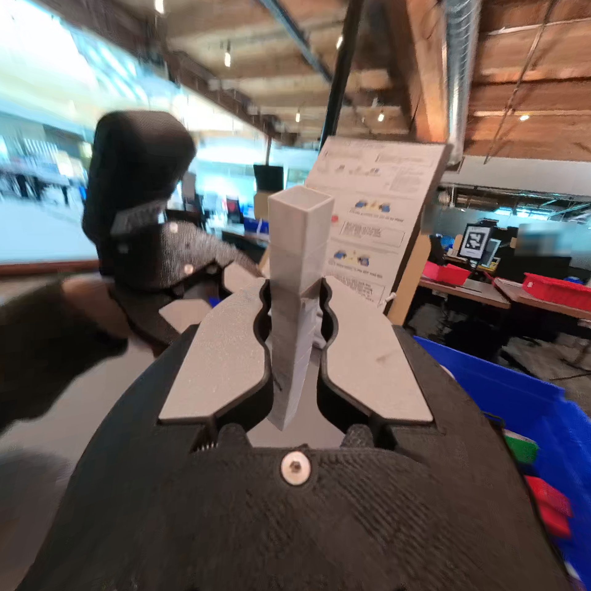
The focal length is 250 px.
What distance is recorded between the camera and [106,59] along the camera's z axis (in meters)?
4.21

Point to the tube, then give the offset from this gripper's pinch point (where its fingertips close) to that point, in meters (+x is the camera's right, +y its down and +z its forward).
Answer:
(295,256), offset (0.000, -0.009, -0.038)

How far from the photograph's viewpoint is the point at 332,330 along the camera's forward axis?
0.09m

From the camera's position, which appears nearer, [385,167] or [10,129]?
[385,167]

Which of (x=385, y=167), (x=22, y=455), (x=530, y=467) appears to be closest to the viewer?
(x=22, y=455)

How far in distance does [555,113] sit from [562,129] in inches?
43.40

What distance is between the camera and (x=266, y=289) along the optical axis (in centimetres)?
11.9

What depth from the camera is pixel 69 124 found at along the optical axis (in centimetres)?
436.0

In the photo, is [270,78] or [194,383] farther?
[270,78]

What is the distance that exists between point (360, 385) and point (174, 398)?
0.05 m

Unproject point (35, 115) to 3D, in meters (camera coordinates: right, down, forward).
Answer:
(-4.390, -3.044, 4.187)

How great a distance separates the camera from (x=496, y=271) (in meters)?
2.27

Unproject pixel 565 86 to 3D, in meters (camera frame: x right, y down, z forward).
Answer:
(3.936, -3.047, 3.617)

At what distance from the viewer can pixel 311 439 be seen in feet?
1.08

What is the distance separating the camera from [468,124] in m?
4.99

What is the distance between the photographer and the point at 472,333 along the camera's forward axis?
1.82 metres

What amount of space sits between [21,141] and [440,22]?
6.24m

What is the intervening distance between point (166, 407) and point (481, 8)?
4.69 meters
